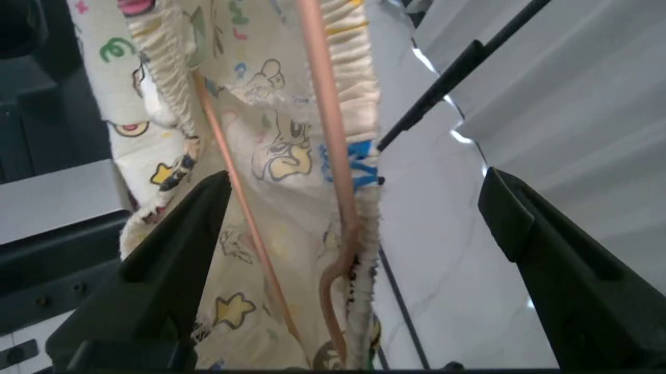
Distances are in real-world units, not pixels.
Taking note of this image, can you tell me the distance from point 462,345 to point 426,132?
0.88 meters

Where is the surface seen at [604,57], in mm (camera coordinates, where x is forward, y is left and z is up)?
(1062, -873, 405)

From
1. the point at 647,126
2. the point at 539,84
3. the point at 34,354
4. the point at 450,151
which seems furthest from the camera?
the point at 450,151

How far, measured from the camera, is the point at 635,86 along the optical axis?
101.1 centimetres

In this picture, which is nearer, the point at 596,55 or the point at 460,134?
the point at 596,55

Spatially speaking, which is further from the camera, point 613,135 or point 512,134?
point 512,134

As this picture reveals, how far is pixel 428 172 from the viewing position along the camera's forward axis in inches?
57.01

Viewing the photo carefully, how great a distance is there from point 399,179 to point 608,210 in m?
0.73

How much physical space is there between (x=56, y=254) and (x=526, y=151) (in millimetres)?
1506

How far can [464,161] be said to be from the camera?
5.049ft

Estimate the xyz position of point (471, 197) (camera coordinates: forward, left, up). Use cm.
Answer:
(146.9, -62.0, -5.6)

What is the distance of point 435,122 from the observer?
157.5cm

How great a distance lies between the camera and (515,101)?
52.98 inches

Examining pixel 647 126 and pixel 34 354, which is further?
pixel 647 126

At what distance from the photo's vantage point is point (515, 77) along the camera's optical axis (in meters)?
1.32

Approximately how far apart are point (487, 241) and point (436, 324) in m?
0.44

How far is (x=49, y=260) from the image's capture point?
271 mm

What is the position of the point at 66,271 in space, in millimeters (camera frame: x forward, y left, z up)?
(277, 219, -72)

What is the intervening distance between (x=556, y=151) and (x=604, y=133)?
0.541ft

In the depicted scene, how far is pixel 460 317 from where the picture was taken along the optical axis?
1.25 metres

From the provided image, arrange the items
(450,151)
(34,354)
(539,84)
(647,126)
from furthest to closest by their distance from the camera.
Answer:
1. (450,151)
2. (539,84)
3. (647,126)
4. (34,354)

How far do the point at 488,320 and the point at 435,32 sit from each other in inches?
50.52

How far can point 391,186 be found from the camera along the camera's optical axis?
1.36 m
